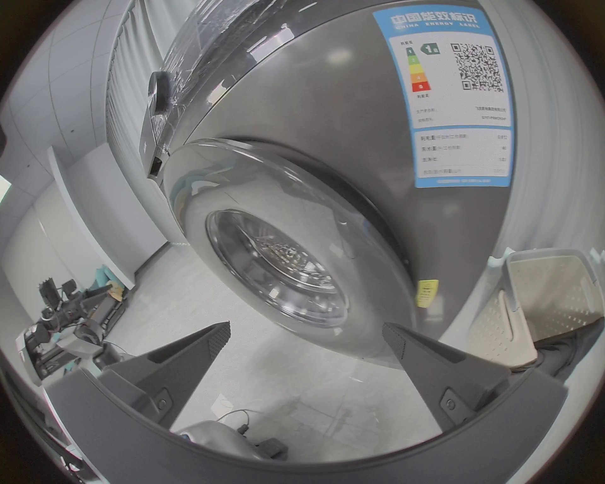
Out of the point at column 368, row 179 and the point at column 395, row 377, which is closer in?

The point at column 368, row 179

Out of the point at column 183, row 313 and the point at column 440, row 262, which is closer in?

The point at column 440, row 262

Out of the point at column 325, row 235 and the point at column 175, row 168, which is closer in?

The point at column 325, row 235

